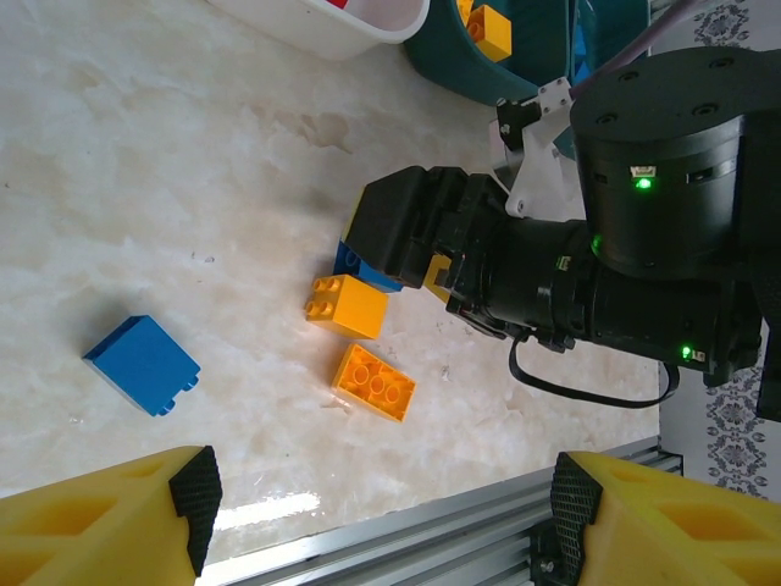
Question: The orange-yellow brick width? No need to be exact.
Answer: 4 centimetres.

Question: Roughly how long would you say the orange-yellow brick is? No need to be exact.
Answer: 5 centimetres.

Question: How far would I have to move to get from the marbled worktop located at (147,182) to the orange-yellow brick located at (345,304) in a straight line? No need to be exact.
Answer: 13 centimetres.

